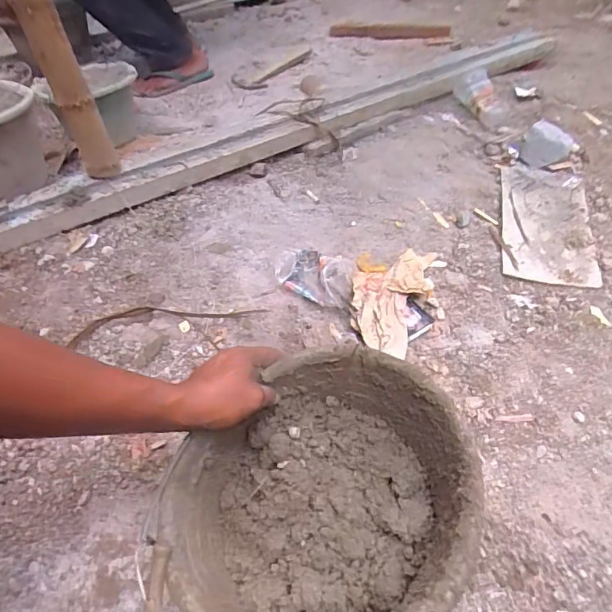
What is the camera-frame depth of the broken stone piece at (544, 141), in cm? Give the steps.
Edge pixels: (559, 127), (529, 167)
Physical size across the view ≈ 12.3 cm
Apparent size = √((559 − 529)² + (167 − 127)²) = 50 px
Focal length ≈ 460 px
Distance = focal length × physical size ÷ apparent size = 460 × 12.3 ÷ 50 = 113.2 cm
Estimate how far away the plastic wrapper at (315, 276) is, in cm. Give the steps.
Edge pixels: (276, 268), (352, 286)
Physical size across the view ≈ 14.0 cm
Apparent size = √((352 − 276)² + (286 − 268)²) = 78 px
Distance = focal length × physical size ÷ apparent size = 460 × 14.0 ÷ 78 = 82.6 cm
